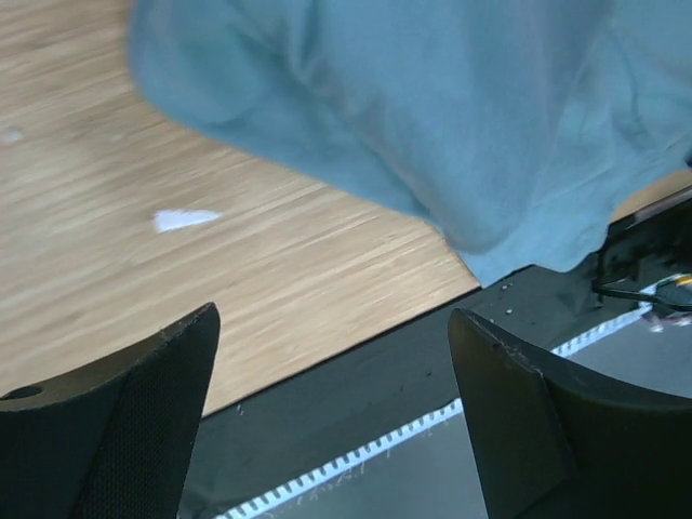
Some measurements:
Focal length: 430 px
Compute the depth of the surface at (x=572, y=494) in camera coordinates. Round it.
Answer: I'd say 7 centimeters.
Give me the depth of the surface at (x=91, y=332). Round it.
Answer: Approximately 26 centimeters.
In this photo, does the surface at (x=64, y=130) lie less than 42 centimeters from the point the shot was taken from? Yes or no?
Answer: yes
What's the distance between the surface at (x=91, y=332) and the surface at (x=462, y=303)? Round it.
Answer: About 26 centimeters apart.
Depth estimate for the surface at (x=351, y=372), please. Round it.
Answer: It's about 34 centimeters away.
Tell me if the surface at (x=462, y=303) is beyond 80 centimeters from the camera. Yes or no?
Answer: no
